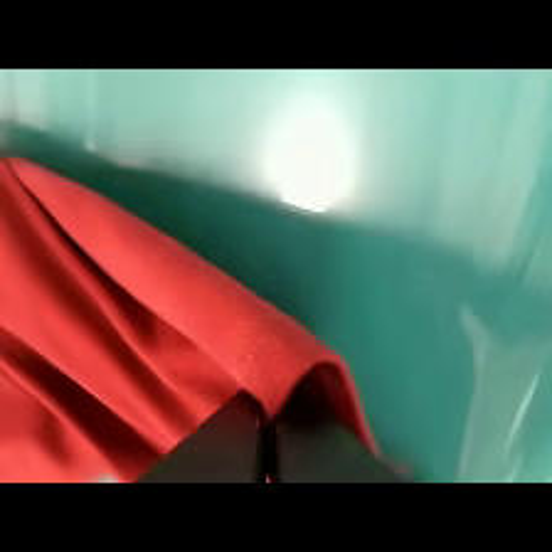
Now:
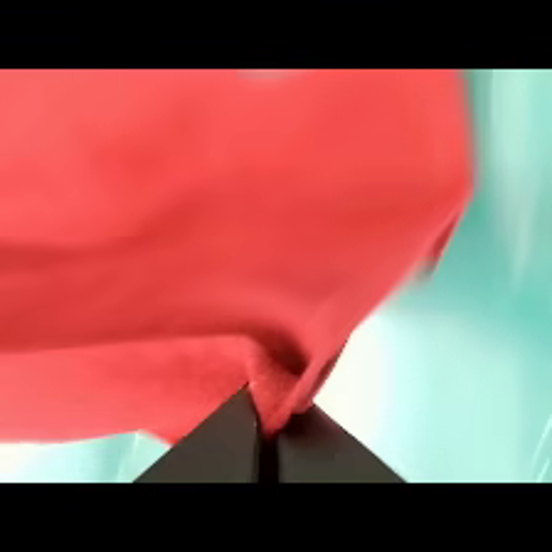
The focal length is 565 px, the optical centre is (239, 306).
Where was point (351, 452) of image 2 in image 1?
on the gripper
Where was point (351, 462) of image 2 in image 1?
on the gripper
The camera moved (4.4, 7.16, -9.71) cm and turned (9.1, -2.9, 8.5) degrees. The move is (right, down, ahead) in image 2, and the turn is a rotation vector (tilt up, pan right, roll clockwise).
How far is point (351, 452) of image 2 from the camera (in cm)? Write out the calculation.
Match in image 1: it moves with the camera, so can't triangulate
Estimated depth ≈ 11.5 cm
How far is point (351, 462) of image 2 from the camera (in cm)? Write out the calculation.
Match in image 1: it moves with the camera, so can't triangulate
Estimated depth ≈ 11.0 cm
